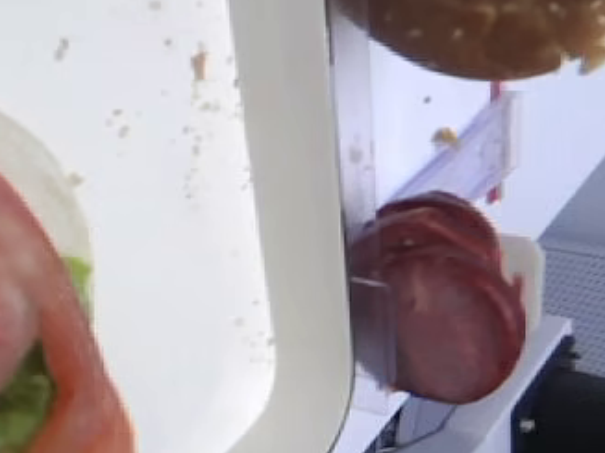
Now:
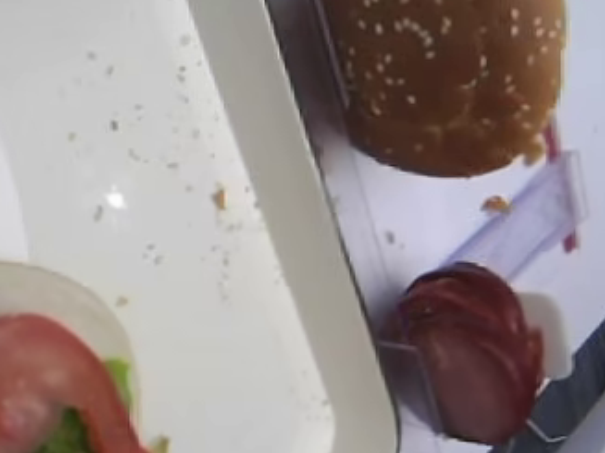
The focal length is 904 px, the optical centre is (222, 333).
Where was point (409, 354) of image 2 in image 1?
[379, 292]
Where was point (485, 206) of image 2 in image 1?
[436, 137]
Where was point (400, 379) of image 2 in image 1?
[362, 321]
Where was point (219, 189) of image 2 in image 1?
[200, 52]
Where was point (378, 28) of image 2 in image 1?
out of view
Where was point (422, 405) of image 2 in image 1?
[376, 352]
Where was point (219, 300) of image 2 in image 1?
[182, 198]
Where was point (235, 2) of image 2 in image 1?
out of view
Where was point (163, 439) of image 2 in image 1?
hidden
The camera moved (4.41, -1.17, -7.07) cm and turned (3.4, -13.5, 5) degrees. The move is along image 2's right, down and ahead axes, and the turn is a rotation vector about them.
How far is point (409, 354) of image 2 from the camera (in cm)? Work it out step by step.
In image 1: (379, 292)
Lens distortion: small
Corrected for the turn = (379, 292) rotated by (-3.4, 13.5, -5) degrees = (609, 321)
Disparity in x = 609 - 409 = 200 px
Pixels from centre = 609 - 222 = 387 px
Depth = (focal length × move right - pixels from centre × move ahead) / disparity = (904 × 4.41 - 387 × (-7.07)) / 200 = (3986.64 - (-2736.09)) / 200 = 6722.73 / 200 = 33.6 cm
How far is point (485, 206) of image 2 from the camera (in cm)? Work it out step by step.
In image 1: (436, 137)
Lens distortion: small
Corrected for the turn = (436, 137) rotated by (-3.4, 13.5, -5) degrees = (657, 149)
Disparity in x = 657 - 485 = 172 px
Pixels from centre = 657 - 222 = 435 px
Depth = (focal length × move right - pixels from centre × move ahead) / disparity = (904 × 4.41 - 435 × (-7.07)) / 172 = (3986.64 - (-3075.45)) / 172 = 7062.09 / 172 = 41.1 cm
